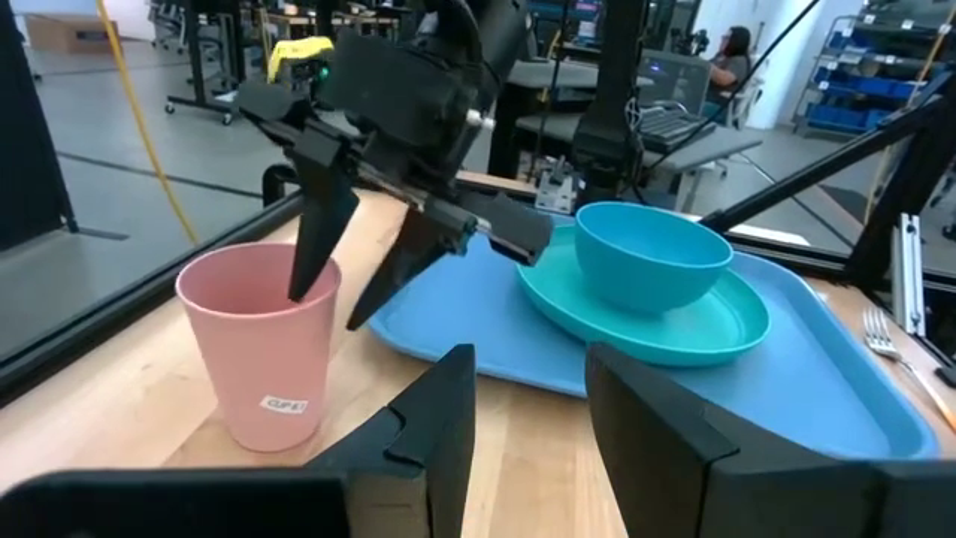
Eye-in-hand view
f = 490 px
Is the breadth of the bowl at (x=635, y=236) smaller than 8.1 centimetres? no
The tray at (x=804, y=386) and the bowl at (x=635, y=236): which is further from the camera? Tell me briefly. Farther: the bowl
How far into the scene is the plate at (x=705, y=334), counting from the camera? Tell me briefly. About 46.7 centimetres from the camera.
